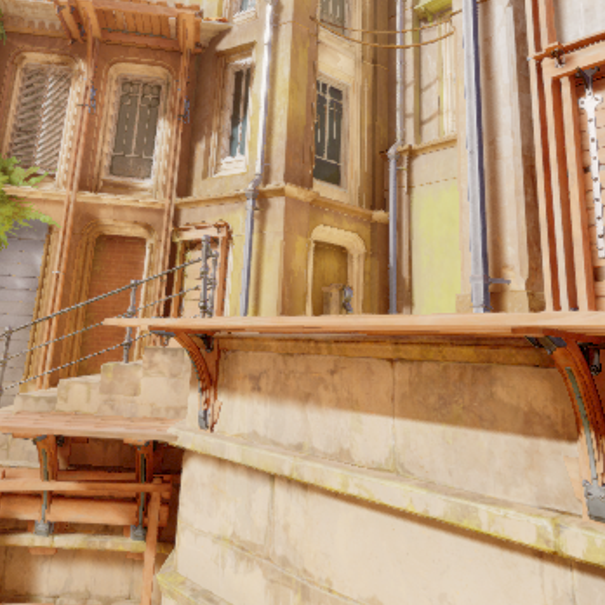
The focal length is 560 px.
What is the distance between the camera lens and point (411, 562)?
3.85 metres

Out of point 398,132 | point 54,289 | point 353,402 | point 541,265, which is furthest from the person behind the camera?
point 398,132

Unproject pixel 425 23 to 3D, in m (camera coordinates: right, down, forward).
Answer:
(3.05, -6.98, 13.12)

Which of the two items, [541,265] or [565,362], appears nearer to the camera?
[565,362]

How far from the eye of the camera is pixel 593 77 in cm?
526

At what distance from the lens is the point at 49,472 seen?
20.2 ft

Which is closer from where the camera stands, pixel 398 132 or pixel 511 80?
pixel 511 80

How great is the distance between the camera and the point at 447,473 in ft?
12.2

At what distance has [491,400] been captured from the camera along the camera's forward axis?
3.55 m

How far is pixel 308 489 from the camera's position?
14.7ft

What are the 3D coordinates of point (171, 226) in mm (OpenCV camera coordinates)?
(-2974, -1748, 12214)

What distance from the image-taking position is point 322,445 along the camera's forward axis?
443cm

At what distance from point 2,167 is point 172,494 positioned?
9.09m

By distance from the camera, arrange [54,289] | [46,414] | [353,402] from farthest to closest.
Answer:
[54,289], [46,414], [353,402]

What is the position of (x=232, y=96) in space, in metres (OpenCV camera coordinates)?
(-1.72, -5.02, 12.77)

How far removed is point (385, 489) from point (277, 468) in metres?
0.99

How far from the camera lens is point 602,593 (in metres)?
3.11

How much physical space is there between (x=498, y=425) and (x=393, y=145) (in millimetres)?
10348

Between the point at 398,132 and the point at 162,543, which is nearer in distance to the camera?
the point at 162,543

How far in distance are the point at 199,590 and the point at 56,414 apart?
2.49 metres

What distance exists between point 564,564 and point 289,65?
34.4 ft

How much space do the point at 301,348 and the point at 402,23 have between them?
38.0 ft

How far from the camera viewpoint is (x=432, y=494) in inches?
141
